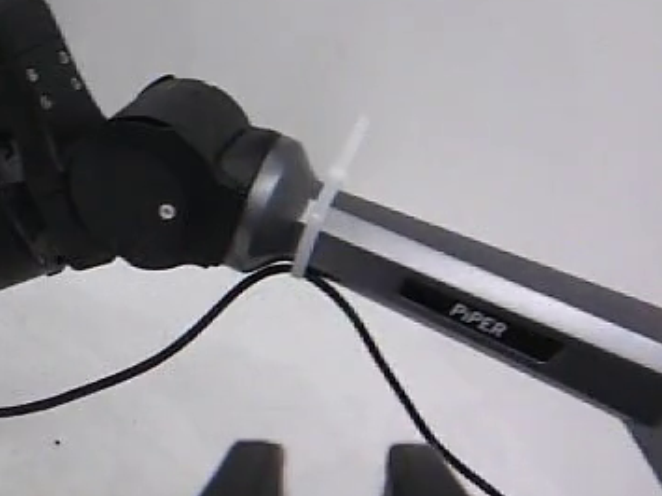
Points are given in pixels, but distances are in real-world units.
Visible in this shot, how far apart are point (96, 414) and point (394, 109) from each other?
0.477m

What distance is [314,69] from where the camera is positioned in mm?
1005

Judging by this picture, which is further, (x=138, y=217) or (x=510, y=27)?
(x=510, y=27)

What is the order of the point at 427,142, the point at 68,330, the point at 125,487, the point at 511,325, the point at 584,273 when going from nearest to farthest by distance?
the point at 511,325 → the point at 125,487 → the point at 68,330 → the point at 584,273 → the point at 427,142

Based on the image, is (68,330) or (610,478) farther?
(610,478)

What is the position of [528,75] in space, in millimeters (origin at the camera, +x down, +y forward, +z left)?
(-157, 844, -180)

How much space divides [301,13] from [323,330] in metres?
0.377

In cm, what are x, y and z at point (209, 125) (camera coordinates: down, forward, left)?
(-4.4, 33.4, 4.4)

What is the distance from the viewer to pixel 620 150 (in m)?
0.795

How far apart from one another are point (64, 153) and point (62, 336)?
0.330m

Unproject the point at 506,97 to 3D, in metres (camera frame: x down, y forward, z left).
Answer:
(-0.140, 0.860, -0.163)

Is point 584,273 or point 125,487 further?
point 584,273

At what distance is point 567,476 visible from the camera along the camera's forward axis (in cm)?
85.9

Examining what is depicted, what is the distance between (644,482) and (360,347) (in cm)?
27.6

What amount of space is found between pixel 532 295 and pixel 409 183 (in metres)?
0.630

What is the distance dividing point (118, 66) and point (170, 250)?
3.048 ft

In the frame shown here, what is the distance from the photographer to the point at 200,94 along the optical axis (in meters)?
0.344

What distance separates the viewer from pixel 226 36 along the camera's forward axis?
3.557ft

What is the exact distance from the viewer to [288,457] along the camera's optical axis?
26.69 inches

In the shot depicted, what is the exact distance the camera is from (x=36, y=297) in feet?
2.130

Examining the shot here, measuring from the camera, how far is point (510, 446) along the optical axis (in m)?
0.872

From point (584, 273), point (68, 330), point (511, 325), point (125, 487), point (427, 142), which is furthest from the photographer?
point (427, 142)

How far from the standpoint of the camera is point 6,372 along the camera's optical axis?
0.586 meters
